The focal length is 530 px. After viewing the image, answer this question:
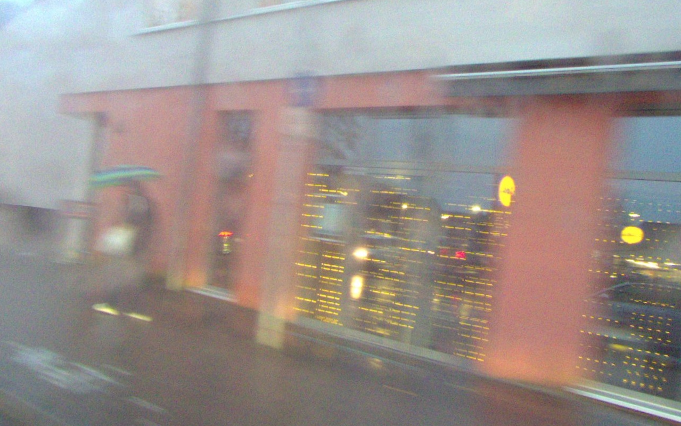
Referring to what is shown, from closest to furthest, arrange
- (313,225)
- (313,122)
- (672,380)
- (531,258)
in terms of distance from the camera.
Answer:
(672,380), (531,258), (313,122), (313,225)

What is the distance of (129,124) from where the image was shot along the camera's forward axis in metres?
10.1

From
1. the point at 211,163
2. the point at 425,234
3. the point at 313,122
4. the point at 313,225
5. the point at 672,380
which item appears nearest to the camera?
the point at 672,380

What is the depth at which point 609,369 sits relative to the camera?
501 centimetres

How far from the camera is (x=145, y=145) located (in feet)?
32.1

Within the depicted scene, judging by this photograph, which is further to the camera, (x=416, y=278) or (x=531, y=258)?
(x=416, y=278)

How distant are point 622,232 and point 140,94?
8500mm

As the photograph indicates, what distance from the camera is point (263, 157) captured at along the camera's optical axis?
7977mm

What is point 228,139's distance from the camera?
8.78 metres

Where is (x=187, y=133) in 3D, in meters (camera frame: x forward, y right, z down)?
(9.11, -2.60, -1.30)

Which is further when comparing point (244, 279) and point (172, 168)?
point (172, 168)

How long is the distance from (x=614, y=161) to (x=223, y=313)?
17.8 ft

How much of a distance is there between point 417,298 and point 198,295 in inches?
154

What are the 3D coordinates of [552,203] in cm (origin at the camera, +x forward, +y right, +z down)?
(546, 223, -10)

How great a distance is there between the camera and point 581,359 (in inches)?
201

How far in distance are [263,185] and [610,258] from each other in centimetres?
484

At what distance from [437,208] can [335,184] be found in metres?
1.85

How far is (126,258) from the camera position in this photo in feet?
20.7

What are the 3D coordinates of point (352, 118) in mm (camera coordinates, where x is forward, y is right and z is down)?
(7470, 176, -1281)

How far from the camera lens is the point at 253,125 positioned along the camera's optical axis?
27.9ft

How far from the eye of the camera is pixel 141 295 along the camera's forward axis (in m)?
6.42

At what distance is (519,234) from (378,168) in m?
2.12
